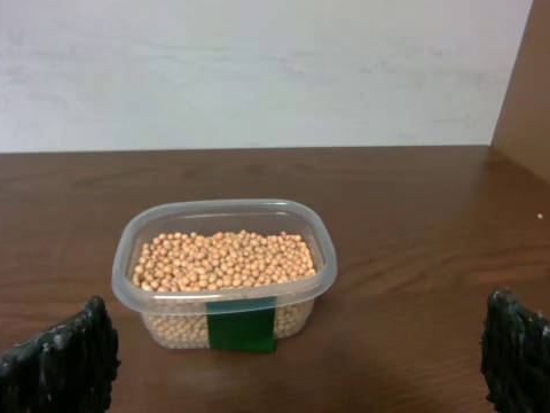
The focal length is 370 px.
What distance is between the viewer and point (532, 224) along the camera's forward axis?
44.4cm

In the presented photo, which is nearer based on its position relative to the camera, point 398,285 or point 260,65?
point 398,285

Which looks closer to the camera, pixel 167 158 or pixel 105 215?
pixel 105 215

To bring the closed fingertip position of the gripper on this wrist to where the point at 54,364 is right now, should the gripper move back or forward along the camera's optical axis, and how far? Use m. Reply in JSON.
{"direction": "back", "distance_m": 0.021}

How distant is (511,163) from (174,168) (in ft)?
1.78

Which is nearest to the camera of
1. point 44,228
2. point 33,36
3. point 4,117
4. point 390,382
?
point 390,382

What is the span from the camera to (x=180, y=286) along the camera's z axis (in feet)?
0.83

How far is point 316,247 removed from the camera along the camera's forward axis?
11.21 inches

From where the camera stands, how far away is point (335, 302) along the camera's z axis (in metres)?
0.33

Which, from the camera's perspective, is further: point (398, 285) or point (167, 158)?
point (167, 158)

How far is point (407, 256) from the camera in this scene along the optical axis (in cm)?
38.6

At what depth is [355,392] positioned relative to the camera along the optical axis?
255 millimetres

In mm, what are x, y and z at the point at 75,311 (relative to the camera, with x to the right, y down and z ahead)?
(-166, 87, 316)

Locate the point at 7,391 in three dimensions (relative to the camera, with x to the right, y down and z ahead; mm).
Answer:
(-44, 31, 63)

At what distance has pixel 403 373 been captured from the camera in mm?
268

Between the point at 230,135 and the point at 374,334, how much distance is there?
1.316 ft

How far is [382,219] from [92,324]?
396 millimetres

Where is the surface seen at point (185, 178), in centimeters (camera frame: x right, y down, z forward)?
(-12.4, -3.9, 52.1)

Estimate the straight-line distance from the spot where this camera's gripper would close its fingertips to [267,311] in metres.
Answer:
0.16

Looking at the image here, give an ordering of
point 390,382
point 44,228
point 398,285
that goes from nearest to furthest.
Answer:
point 390,382 → point 398,285 → point 44,228

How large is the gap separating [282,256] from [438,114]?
487mm

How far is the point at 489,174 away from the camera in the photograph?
0.56 metres

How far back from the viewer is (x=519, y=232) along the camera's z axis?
1.408 ft

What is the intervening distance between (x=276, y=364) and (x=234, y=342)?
0.04 m

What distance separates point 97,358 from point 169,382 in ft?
0.65

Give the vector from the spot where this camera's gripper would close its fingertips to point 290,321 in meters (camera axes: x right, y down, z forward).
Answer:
(0.007, 0.050, 0.179)

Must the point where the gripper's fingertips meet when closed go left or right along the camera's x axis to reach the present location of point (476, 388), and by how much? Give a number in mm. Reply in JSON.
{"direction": "right", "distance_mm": 139}
